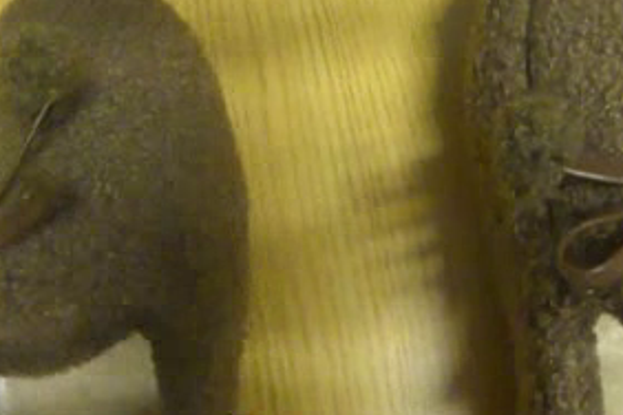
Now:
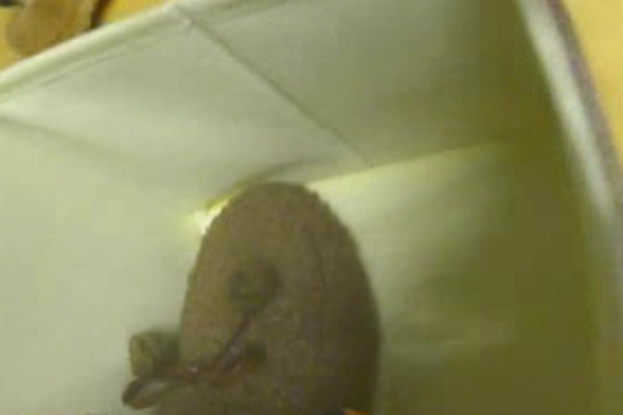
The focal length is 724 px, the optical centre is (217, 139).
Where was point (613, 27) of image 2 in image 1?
out of view
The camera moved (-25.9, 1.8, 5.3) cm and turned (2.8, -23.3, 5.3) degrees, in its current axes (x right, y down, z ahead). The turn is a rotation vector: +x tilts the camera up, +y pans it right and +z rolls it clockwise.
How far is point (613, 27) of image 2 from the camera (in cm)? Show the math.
Match in image 1: out of view, so can't triangulate
Depth ≈ 30.0 cm
